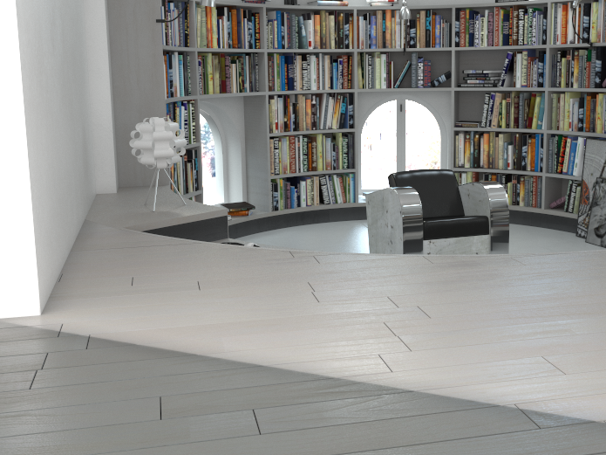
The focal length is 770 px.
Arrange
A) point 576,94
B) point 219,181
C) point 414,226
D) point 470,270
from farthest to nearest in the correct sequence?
1. point 219,181
2. point 576,94
3. point 414,226
4. point 470,270

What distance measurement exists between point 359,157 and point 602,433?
6435 millimetres

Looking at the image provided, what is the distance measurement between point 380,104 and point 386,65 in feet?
1.78

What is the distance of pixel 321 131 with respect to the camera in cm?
735

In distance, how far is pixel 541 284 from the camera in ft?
9.21

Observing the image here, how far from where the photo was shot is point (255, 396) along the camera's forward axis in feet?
6.29

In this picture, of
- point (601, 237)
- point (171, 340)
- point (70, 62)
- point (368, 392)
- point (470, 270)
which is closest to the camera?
point (368, 392)

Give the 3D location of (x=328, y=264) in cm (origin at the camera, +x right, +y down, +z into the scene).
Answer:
(10, 15, 317)

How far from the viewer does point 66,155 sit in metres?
3.56

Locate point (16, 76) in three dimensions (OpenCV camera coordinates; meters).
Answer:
(-0.90, -0.47, 2.45)

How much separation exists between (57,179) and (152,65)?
2.28 m

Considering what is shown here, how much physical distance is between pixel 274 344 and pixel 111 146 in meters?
3.16

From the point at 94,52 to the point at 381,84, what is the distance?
3272 millimetres

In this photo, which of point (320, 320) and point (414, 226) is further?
point (414, 226)

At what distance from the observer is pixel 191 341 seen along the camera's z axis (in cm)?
232

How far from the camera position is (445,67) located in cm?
758

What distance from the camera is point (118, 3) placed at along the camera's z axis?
204 inches

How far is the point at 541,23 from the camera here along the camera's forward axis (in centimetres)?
678

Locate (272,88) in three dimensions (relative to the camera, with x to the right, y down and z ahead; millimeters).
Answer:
(-281, -1283, 7122)

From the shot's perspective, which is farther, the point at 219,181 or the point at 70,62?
the point at 219,181

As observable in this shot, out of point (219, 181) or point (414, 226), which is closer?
point (414, 226)

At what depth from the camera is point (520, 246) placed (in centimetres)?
636

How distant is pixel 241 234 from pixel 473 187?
231 cm
